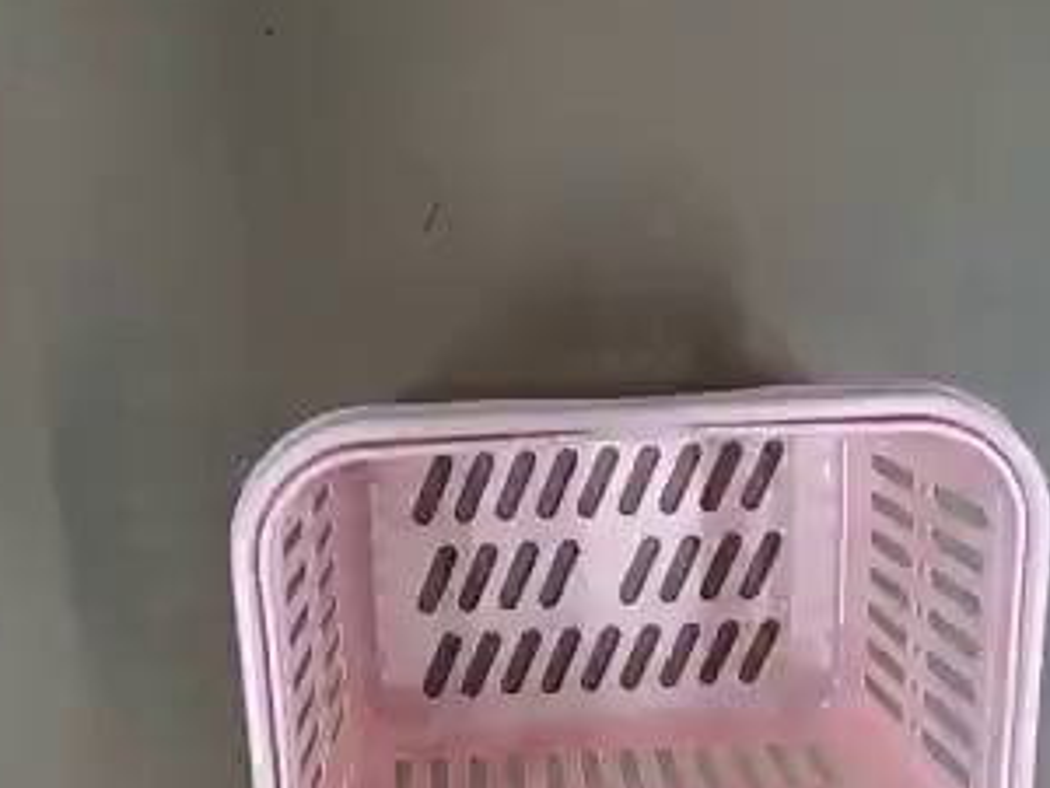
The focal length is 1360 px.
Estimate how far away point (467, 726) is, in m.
0.629
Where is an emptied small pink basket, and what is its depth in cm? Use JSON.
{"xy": [642, 670], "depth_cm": 62.2}
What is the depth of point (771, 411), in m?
0.431
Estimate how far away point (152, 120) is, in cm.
56.2
